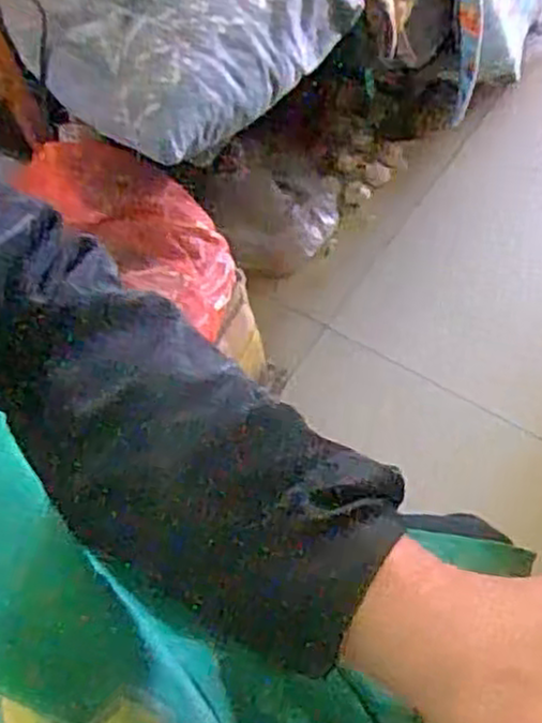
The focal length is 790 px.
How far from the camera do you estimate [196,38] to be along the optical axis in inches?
36.76

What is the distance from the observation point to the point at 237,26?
0.950 m

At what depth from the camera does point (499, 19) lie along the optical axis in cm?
135.7

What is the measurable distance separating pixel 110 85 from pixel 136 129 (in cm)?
5.8

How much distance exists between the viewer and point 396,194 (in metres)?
1.518

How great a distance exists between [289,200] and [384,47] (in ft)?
0.998

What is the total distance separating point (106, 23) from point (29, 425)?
76.7cm

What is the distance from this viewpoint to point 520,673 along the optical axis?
0.225 m

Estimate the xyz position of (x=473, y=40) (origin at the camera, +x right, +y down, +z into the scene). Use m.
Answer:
(0.331, -0.511, 1.292)

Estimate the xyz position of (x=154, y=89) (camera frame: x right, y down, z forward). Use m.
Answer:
(-0.118, -0.288, 0.908)

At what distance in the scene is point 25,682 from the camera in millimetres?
296

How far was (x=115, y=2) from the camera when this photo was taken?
976 mm

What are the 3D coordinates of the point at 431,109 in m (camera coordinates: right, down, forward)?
(0.290, -0.441, 1.426)

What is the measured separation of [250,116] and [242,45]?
83mm

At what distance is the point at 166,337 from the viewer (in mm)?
341

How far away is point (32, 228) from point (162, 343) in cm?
6.9

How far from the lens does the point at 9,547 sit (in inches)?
11.55
